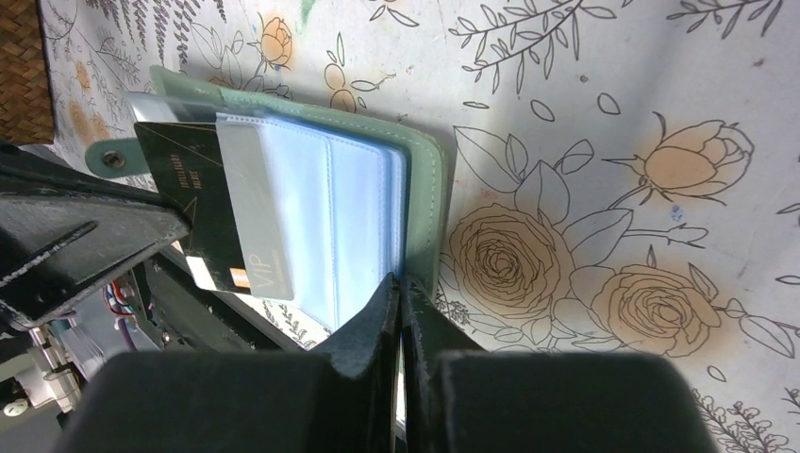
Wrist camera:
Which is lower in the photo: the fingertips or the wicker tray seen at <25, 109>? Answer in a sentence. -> In the photo, the fingertips appear lower than the wicker tray seen at <25, 109>.
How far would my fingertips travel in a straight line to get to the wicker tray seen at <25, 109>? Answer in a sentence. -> From the fingertips, the distance to the wicker tray seen at <25, 109> comes to 36.9 cm.
